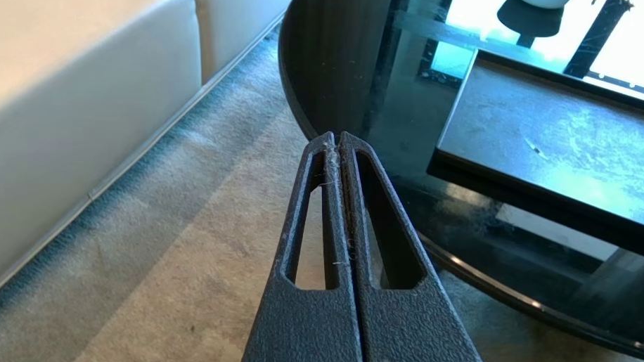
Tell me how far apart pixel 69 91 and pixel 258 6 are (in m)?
0.615

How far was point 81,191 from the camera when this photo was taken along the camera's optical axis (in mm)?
812

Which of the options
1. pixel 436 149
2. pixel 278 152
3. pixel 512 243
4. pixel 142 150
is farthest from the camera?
pixel 278 152

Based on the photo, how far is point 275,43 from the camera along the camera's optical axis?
147.1 cm

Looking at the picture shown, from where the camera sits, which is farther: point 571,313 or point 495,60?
point 495,60

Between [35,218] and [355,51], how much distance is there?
22.76 inches

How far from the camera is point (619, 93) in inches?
25.56

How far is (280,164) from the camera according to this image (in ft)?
3.694

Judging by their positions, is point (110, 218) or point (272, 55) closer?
point (110, 218)

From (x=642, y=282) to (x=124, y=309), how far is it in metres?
0.791

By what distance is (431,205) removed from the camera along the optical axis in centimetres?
50.6

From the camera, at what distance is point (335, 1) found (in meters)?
0.785

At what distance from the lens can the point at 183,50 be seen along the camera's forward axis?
37.29 inches

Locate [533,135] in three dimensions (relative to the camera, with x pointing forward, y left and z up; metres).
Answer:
(0.590, -0.263, 0.057)

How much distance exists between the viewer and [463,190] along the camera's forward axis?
0.525m

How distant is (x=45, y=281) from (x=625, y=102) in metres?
1.019

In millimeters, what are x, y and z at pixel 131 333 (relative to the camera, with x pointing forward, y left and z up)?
(815, 344, -276)

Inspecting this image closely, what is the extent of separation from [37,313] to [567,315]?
849 millimetres

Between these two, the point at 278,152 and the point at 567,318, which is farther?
the point at 278,152

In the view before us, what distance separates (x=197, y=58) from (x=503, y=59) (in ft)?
2.112

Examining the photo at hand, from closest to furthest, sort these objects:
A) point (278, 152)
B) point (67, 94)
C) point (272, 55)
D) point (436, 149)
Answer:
point (436, 149)
point (67, 94)
point (278, 152)
point (272, 55)

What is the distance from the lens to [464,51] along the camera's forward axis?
0.720 m

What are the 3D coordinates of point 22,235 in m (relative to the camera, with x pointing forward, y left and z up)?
(0.716, 0.484, -0.089)
